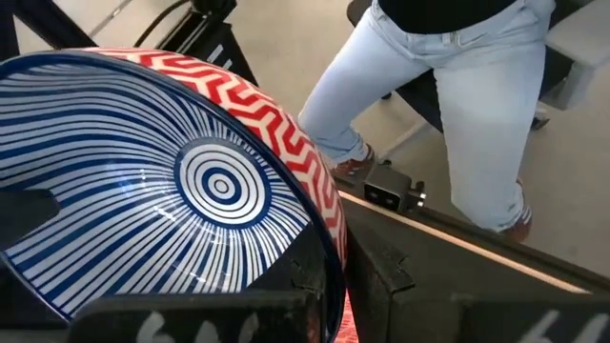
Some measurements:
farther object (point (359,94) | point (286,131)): point (359,94)
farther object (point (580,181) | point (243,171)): point (580,181)
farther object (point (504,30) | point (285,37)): point (285,37)
